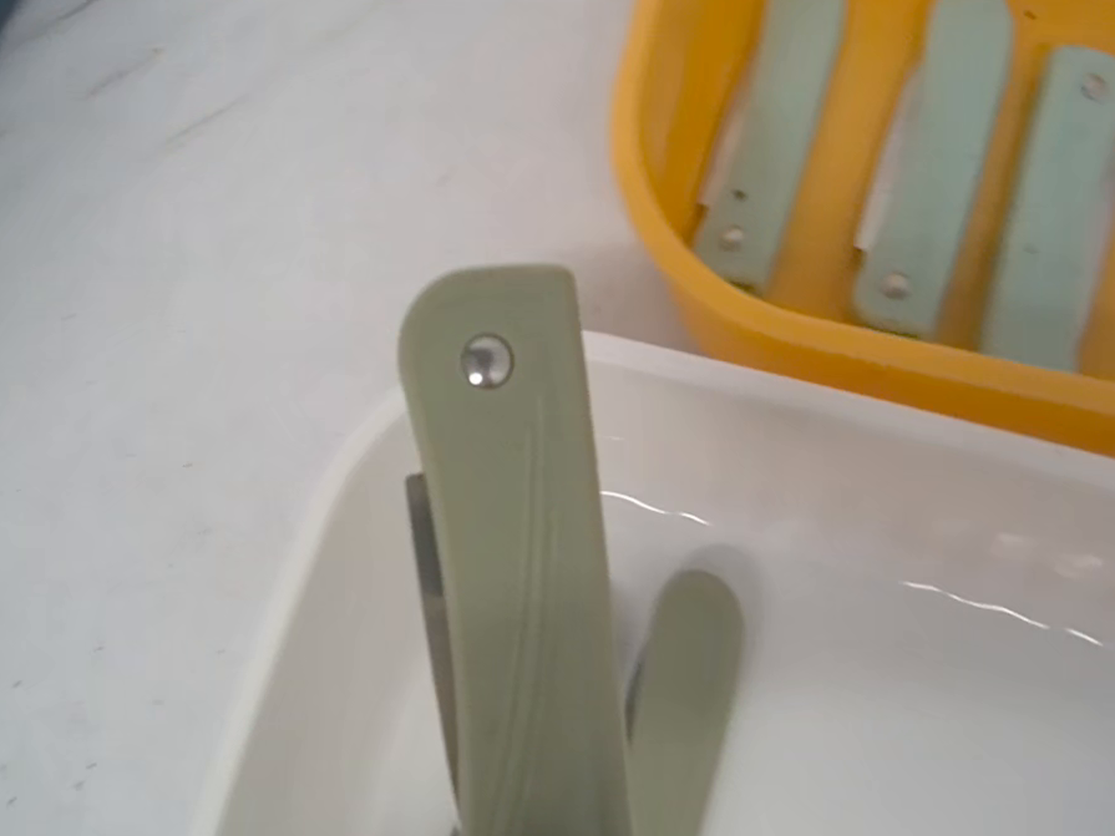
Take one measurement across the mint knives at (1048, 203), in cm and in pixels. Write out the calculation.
Actual size ≈ 2.6 cm
Edge pixels: (1012, 195), (1114, 219)
Size in pixels = sqrt((1114 - 1012)^2 + (219 - 195)^2) = 105 px
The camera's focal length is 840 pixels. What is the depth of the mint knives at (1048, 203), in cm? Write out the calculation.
Depth = focal length * actual size / size in pixels = 840 * 2.6 / 105 = 20.8 cm
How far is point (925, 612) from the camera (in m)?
0.20
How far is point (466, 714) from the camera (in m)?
0.09
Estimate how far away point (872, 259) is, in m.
0.21
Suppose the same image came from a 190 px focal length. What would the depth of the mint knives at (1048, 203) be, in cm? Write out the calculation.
Depth = focal length * actual size / size in pixels = 190 * 2.6 / 105 = 4.7 cm
